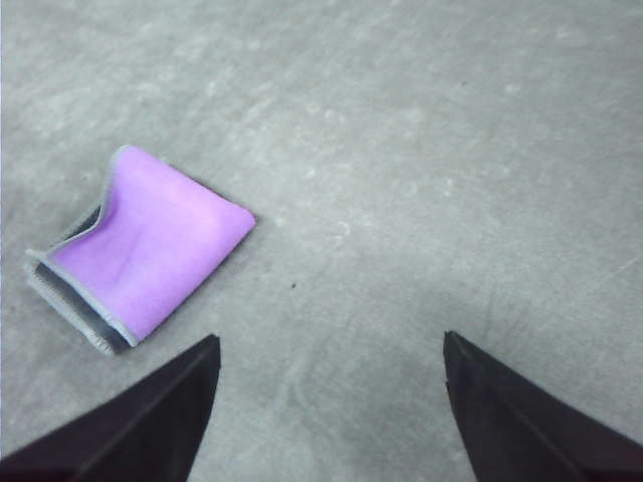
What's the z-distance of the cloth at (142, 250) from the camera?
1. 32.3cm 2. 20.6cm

1

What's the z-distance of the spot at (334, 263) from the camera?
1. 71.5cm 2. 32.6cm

2

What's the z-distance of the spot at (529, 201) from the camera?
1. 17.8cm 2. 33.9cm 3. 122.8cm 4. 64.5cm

2

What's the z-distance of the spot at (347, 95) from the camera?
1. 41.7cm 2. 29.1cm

1

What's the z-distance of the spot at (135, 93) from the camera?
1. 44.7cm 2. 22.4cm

1

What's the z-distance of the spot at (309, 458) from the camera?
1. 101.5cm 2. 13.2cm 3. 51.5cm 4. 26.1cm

4

